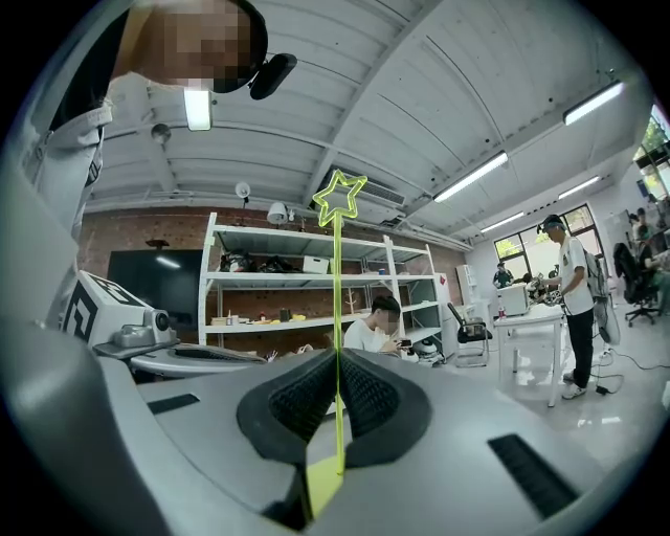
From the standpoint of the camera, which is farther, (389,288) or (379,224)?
(379,224)

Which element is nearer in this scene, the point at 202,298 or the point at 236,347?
the point at 202,298

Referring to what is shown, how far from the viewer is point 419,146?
5.485 ft

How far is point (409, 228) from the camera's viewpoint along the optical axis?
3229mm

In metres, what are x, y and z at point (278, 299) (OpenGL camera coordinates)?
(-0.774, -0.412, -2.000)

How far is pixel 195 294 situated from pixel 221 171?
1730 mm

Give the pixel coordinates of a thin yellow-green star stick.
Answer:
[337,303]

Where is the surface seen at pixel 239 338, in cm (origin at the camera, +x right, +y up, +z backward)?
(-117.7, -83.8, -163.0)

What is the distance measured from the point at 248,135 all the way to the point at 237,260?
1.462 metres

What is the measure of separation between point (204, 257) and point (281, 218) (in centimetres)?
86.9

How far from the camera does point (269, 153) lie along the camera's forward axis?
166.7cm

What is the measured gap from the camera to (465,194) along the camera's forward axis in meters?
2.604

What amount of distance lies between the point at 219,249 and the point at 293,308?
4.144ft

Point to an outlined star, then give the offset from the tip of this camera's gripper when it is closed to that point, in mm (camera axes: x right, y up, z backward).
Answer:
[341, 197], offset (68, 1083, -2057)

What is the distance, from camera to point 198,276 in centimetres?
124.5

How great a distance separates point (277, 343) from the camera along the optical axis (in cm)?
182.6

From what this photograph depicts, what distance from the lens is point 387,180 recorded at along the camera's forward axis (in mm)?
2351

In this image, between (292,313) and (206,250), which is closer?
(206,250)

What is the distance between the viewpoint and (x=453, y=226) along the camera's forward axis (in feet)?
13.051
